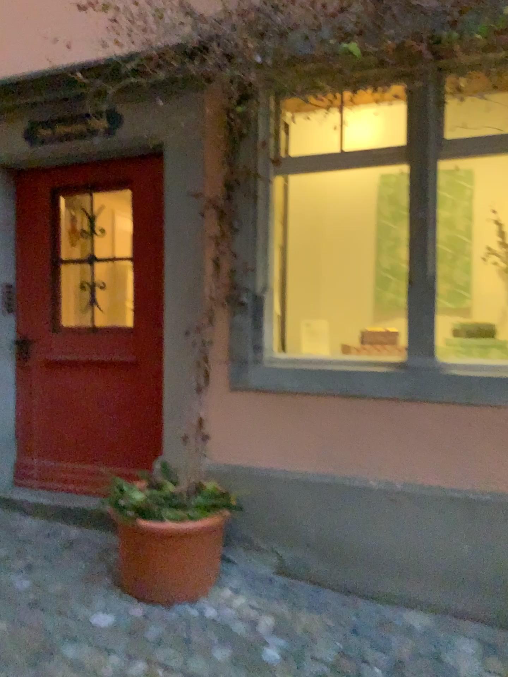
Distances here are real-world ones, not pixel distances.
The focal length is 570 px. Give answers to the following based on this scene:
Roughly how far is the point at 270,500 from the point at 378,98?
231 centimetres

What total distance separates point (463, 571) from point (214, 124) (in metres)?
2.26

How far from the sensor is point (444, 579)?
2.37 m

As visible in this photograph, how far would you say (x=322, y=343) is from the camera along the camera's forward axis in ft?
10.9

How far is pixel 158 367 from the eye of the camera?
308 centimetres

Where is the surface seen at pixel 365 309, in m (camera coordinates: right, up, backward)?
(0.66, 0.13, -3.33)

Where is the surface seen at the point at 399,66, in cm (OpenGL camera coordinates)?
(63, 115, -245)

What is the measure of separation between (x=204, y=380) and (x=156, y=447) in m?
0.60

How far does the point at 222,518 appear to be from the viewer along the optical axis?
2.47m

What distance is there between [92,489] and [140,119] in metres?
2.00

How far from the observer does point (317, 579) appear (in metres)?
2.53

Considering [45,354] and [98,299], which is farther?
[98,299]

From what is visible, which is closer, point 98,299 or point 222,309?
point 222,309

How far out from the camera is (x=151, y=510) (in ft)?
7.87

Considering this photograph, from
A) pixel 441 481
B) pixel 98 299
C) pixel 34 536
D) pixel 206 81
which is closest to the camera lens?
pixel 441 481

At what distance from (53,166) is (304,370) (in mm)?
1966

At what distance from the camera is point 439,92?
2.47 meters

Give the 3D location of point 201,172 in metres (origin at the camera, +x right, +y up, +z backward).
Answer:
(-0.25, 0.77, -2.75)

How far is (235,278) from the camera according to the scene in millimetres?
2715

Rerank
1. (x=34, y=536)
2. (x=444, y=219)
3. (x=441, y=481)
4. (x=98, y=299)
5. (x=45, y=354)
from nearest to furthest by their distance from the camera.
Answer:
(x=441, y=481) < (x=34, y=536) < (x=444, y=219) < (x=45, y=354) < (x=98, y=299)

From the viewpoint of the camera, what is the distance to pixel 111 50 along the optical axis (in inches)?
115

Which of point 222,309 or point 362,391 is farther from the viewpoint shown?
point 222,309

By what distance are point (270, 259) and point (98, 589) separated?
1705mm
